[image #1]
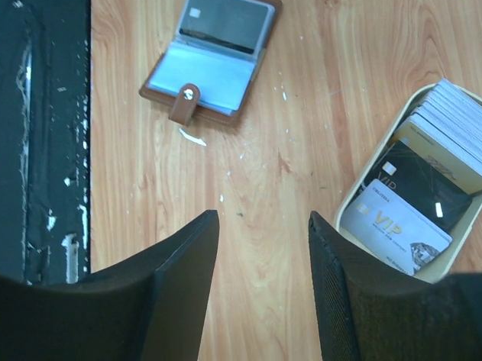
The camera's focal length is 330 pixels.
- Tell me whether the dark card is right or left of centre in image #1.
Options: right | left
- right
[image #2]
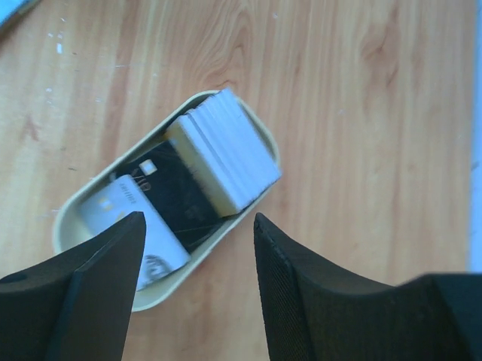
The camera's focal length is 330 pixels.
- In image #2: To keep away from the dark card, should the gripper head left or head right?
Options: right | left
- right
